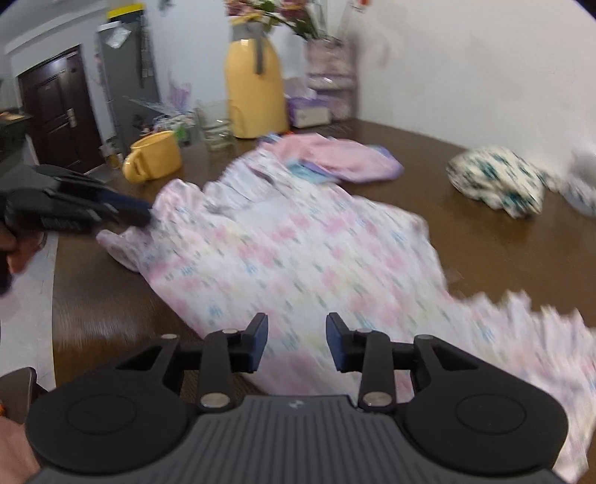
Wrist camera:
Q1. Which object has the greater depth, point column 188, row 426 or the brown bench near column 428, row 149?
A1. The brown bench near column 428, row 149.

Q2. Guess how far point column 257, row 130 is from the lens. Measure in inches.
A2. 23.9 inches.

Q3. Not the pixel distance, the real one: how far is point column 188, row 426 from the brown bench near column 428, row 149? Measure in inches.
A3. 23.8 inches.

